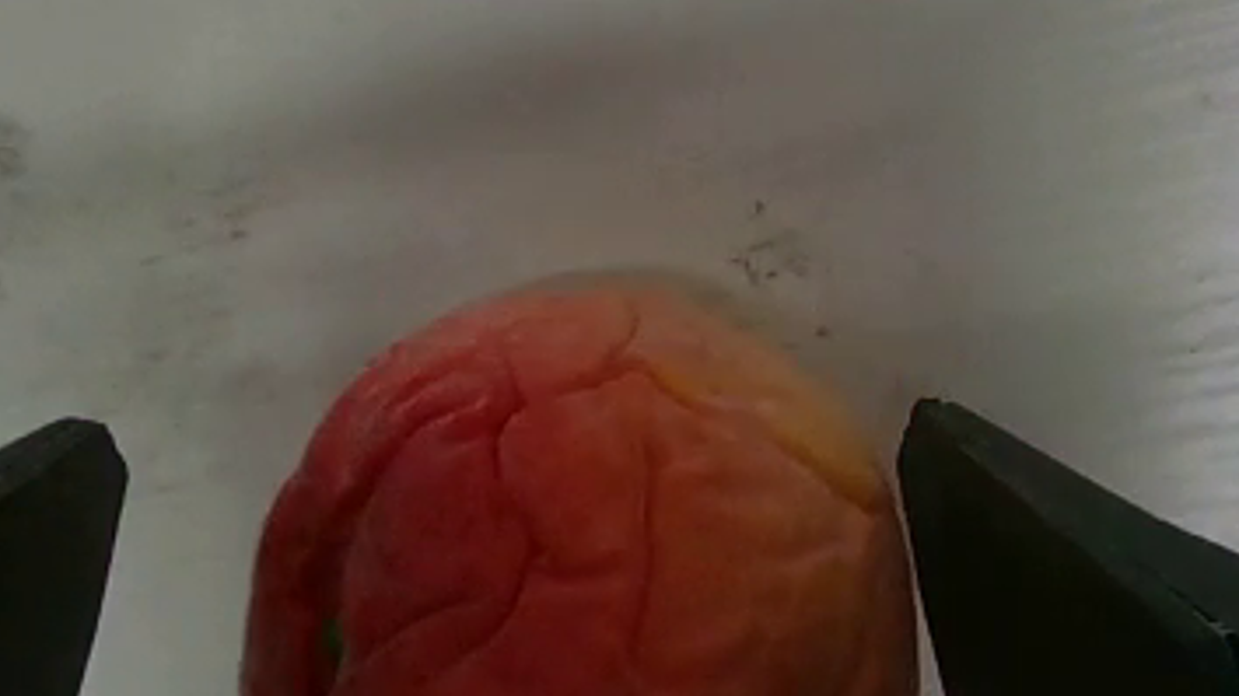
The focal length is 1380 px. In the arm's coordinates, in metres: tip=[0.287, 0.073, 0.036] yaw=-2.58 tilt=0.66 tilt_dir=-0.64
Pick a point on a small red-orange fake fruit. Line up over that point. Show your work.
Small red-orange fake fruit: pixel (582, 627)
Where the gripper would land: (505, 445)
Offset right in the image ≈ 0.016 m
Offset up in the image ≈ -0.002 m
Image right, in the arm's axes = (cos(yaw), sin(yaw)) = (cos(-2.58), sin(-2.58)) = (-0.846, -0.533)
Image up, in the arm's axes = (-sin(yaw), cos(yaw)) = (0.533, -0.846)
Move = offset right · image right + offset up · image up = 0.016 · (-0.846, -0.533) + (-0.002) · (0.533, -0.846) = (-0.015, -0.007) m
New position = tip + move = (0.287, 0.073) + (-0.015, -0.007) = (0.272, 0.066) m
Length of the move = √((-0.015)² + (-0.007)²) = 0.017 m
Lined up to begin with (within 0.02 m)? 0.017 < 0.02, so yes
